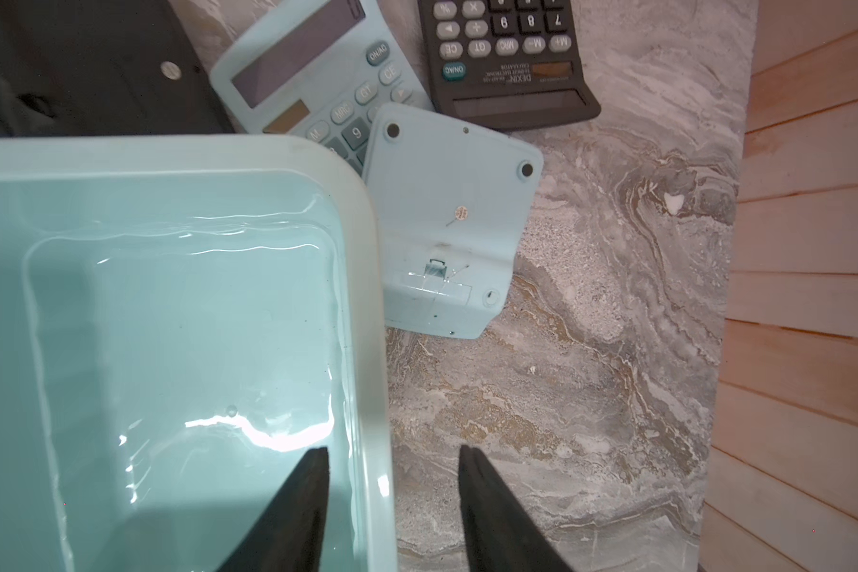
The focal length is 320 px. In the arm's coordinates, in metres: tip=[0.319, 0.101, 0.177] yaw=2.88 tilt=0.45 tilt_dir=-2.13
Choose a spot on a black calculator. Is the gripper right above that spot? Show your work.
Black calculator: at (505, 68)
Spot straight below the gripper: (390, 428)
Gap right in the picture ≈ 0.101 m
Gap up in the picture ≈ 0.196 m
Picture right, in the arm's axes = (cos(yaw), sin(yaw)) = (cos(2.88), sin(2.88)) = (-0.966, 0.259)
Picture up, in the arm's axes = (-sin(yaw), cos(yaw)) = (-0.259, -0.966)
Move = gap right × picture right + gap up × picture up = 0.101 × (-0.966, 0.259) + 0.196 × (-0.259, -0.966) = (-0.148, -0.163) m
Goal = tip + move = (0.319, 0.101) + (-0.148, -0.163) = (0.171, -0.062) m
Length of the move = √((-0.148)² + (-0.163)²) = 0.220 m
Lined up (within 0.02 m)? 0.220 ≥ 0.02, so no
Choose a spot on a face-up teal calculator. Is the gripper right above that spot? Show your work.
Face-up teal calculator: at (305, 78)
Spot straight below the gripper: (390, 428)
Gap right in the picture ≈ -0.045 m
Gap up in the picture ≈ 0.173 m
Picture right, in the arm's axes = (cos(yaw), sin(yaw)) = (cos(2.88), sin(2.88)) = (-0.966, 0.259)
Picture up, in the arm's axes = (-sin(yaw), cos(yaw)) = (-0.259, -0.966)
Move = gap right × picture right + gap up × picture up = -0.045 × (-0.966, 0.259) + 0.173 × (-0.259, -0.966) = (-0.001, -0.179) m
Goal = tip + move = (0.319, 0.101) + (-0.001, -0.179) = (0.318, -0.078) m
Length of the move = √((-0.001)² + (-0.179)²) = 0.179 m
Lined up (within 0.02 m)? 0.179 ≥ 0.02, so no
